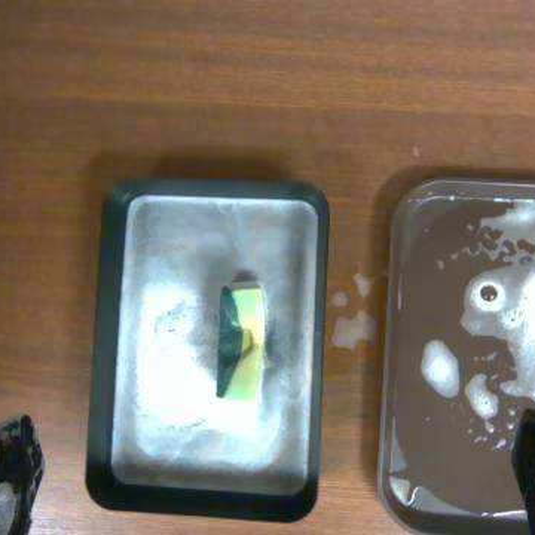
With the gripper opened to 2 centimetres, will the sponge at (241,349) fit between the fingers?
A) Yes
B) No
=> B)
